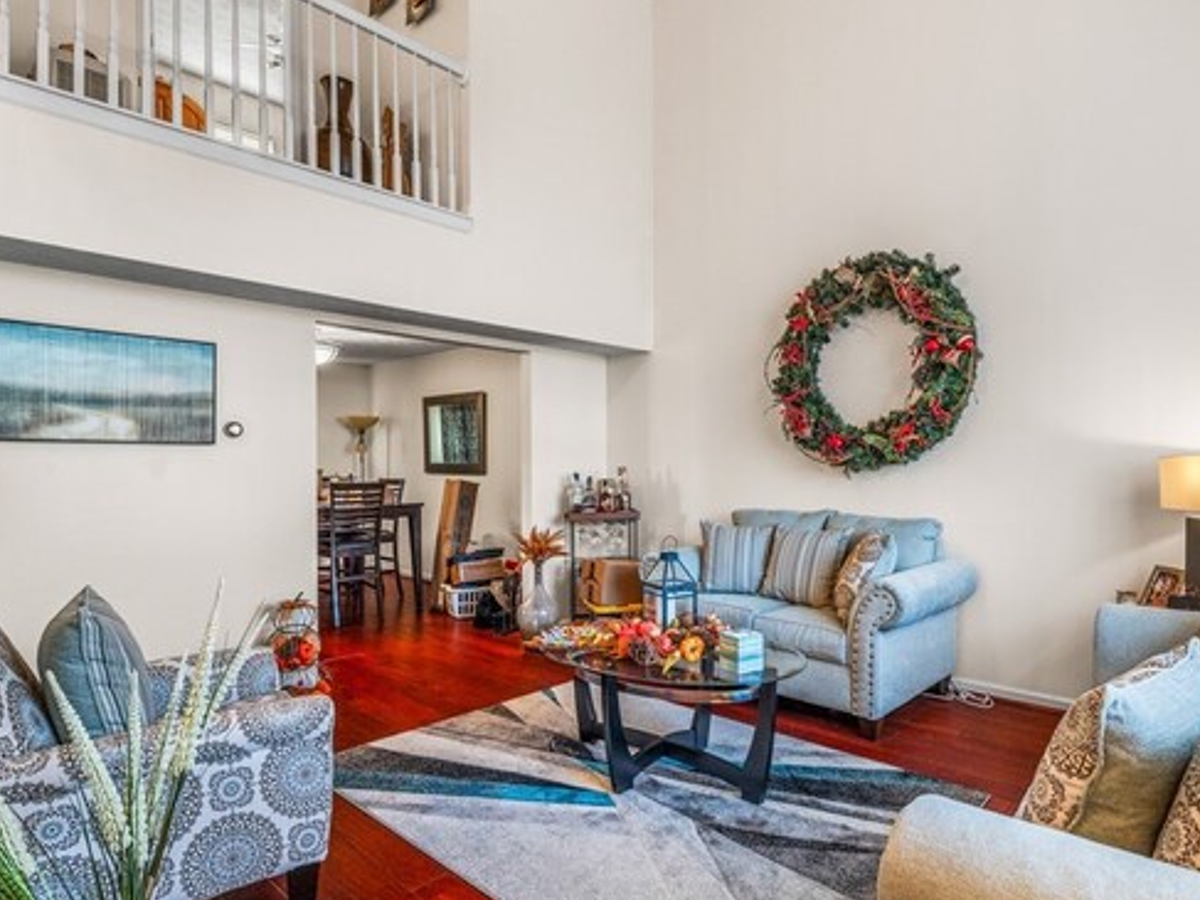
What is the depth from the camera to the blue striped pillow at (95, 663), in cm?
174.4
